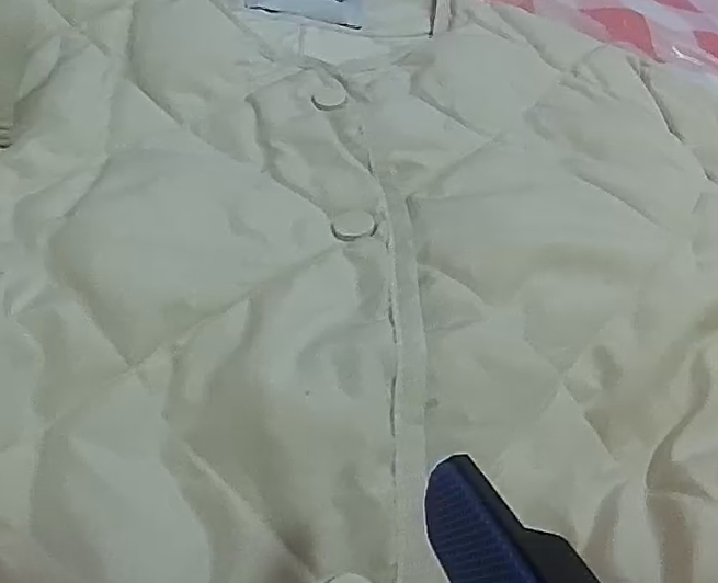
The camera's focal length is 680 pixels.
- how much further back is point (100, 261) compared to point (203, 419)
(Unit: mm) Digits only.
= 26
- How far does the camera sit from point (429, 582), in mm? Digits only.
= 159
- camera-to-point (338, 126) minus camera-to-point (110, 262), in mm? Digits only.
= 83
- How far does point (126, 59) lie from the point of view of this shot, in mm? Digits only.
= 283
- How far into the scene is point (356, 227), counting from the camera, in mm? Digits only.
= 238
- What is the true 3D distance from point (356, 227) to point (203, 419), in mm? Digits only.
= 96
